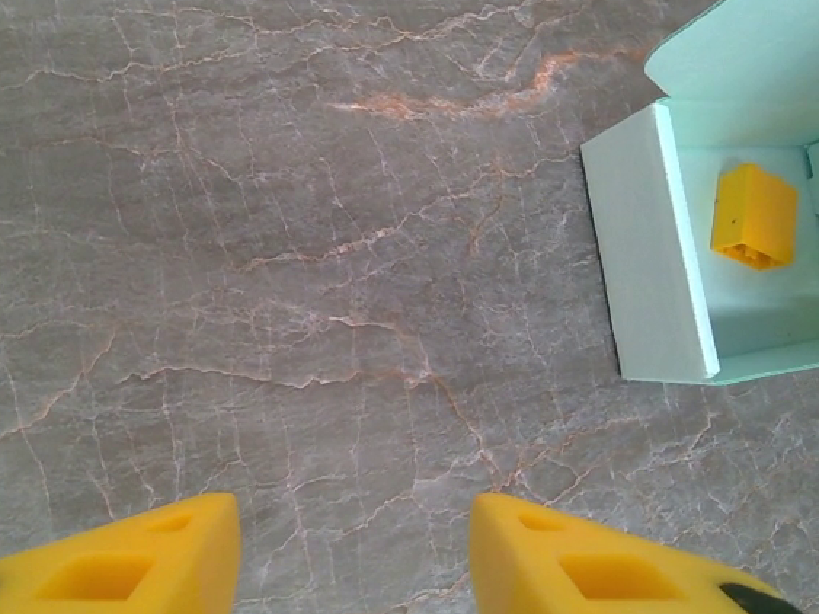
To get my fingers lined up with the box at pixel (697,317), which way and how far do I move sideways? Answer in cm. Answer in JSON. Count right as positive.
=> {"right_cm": 11.9}
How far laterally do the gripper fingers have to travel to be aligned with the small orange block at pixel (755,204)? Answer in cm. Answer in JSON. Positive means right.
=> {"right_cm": 17.7}
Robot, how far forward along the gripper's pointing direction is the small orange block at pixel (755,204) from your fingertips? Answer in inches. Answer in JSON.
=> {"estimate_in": 7.1}
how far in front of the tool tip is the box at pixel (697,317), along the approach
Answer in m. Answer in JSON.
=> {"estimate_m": 0.108}
